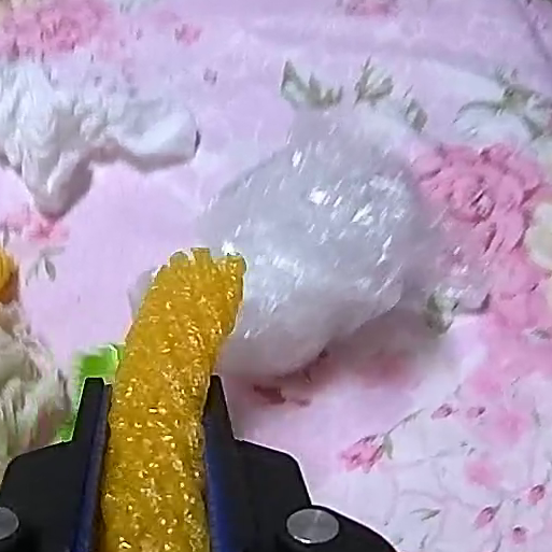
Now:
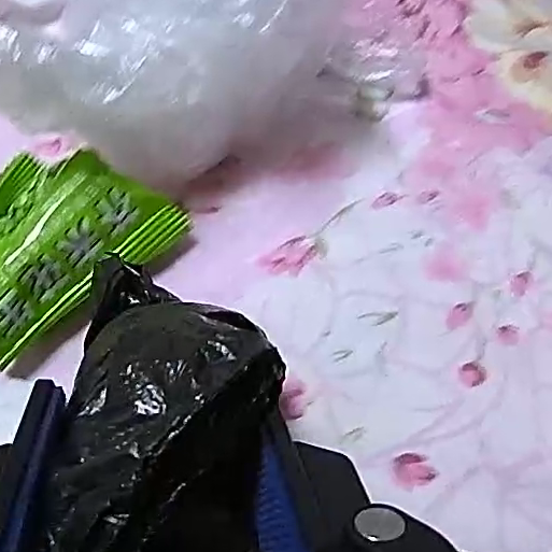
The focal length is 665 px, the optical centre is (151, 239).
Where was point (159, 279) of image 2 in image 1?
hidden
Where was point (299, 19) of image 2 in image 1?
[404, 278]
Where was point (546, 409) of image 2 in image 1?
out of view
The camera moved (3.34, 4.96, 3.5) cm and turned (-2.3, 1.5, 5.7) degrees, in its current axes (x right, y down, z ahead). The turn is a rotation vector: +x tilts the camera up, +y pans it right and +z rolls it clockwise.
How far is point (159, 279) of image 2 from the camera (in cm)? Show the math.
Match in image 1: hidden, so can't triangulate
Estimated depth ≈ 17.3 cm
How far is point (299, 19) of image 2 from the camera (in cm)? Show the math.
Match in image 1: (404, 278)
Lens distortion: too large to triangulate
Estimated depth ≈ 15.0 cm
